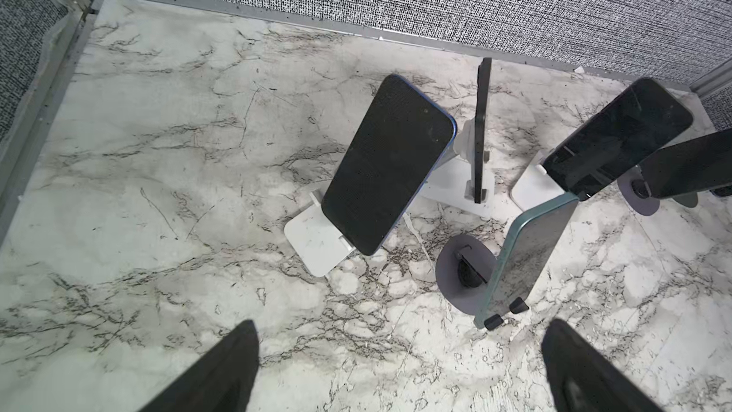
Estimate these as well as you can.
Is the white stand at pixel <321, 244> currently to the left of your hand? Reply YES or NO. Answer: YES.
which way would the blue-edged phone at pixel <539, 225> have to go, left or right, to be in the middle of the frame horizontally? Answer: Left.
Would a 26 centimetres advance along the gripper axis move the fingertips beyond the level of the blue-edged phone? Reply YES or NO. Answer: YES.
